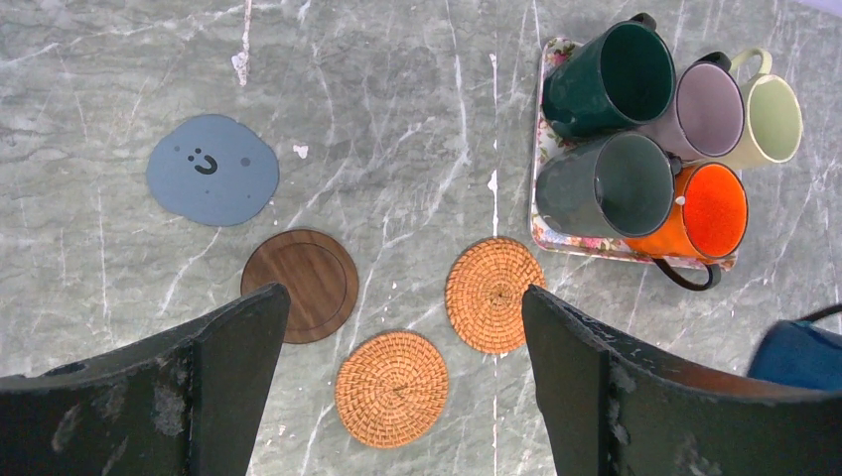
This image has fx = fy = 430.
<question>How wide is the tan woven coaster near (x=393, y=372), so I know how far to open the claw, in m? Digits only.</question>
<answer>0.098</answer>
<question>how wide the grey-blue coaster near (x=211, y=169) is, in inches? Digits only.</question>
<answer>3.3</answer>
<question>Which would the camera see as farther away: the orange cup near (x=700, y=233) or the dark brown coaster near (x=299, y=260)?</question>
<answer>orange cup</answer>
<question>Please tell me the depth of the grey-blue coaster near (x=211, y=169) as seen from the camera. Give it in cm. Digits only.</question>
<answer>32.2</answer>
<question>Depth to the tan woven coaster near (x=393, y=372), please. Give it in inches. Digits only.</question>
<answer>14.3</answer>
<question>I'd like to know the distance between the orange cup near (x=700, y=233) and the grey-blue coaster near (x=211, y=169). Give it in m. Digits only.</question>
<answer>0.439</answer>
